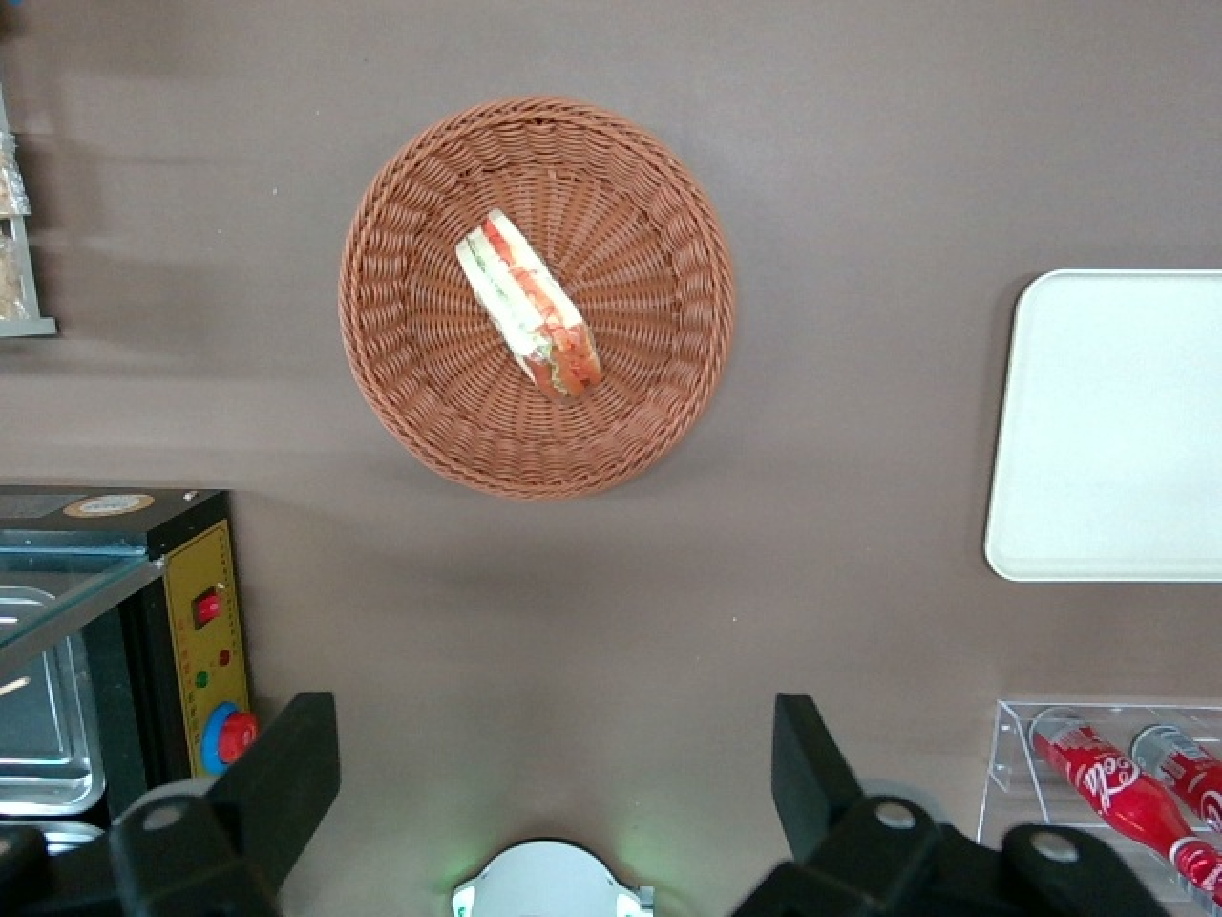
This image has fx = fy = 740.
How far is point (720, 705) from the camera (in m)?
0.693
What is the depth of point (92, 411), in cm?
63.3
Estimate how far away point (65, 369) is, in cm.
62.4
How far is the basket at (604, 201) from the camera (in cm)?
53.8
